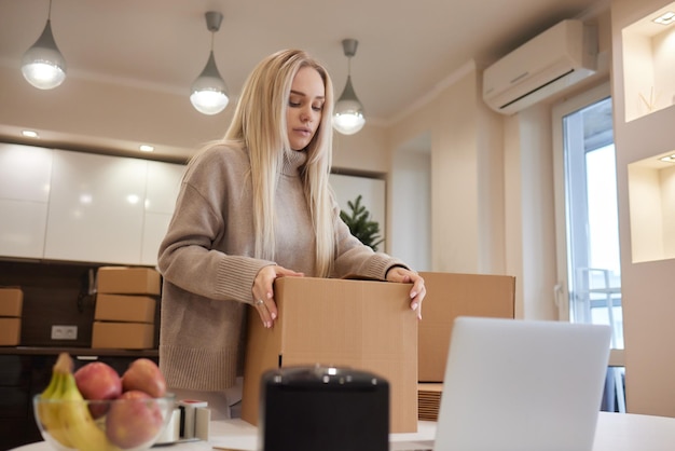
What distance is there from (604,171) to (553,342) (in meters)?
2.75

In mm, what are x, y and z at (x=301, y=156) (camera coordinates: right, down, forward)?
(-71, -135, 1315)

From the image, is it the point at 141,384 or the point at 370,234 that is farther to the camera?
the point at 370,234

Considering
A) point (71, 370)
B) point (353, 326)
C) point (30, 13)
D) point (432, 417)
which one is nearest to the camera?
point (71, 370)

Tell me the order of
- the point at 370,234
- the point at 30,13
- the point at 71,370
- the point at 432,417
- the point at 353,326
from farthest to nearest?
the point at 370,234, the point at 30,13, the point at 432,417, the point at 353,326, the point at 71,370

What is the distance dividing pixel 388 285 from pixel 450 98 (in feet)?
10.0

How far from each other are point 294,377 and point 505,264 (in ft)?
10.3

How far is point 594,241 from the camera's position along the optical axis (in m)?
3.29

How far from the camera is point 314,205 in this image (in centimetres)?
130

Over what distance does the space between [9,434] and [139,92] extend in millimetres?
2004

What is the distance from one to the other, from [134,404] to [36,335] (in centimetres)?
387

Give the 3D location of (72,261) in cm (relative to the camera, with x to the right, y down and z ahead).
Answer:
(-152, 21, 385)

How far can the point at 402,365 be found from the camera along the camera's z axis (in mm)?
1007

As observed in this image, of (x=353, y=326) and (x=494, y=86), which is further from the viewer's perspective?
(x=494, y=86)

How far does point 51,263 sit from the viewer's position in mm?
4043

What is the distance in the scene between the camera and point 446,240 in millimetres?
3832

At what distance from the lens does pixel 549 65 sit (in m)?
3.04

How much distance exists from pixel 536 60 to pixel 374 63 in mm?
926

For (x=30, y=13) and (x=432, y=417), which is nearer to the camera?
(x=432, y=417)

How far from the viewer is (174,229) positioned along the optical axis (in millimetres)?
1150

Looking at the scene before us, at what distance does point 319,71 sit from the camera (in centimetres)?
134

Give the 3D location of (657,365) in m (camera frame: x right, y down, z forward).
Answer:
(1.17, 0.51, 2.46)

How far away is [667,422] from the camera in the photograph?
1271 mm
